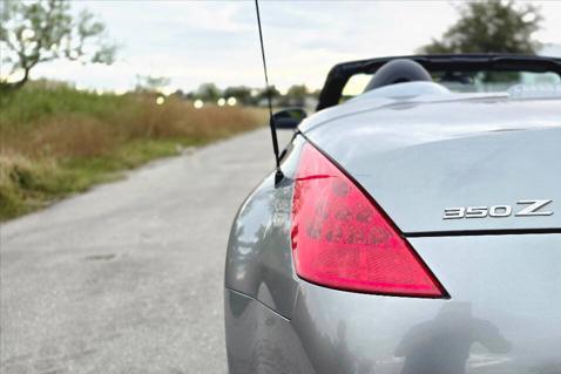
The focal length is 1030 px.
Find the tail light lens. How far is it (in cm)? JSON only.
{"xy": [350, 236], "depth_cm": 177.0}
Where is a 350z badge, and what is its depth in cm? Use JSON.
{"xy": [501, 210], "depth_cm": 169.6}
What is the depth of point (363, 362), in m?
1.681
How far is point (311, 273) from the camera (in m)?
1.776
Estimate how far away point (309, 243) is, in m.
1.812
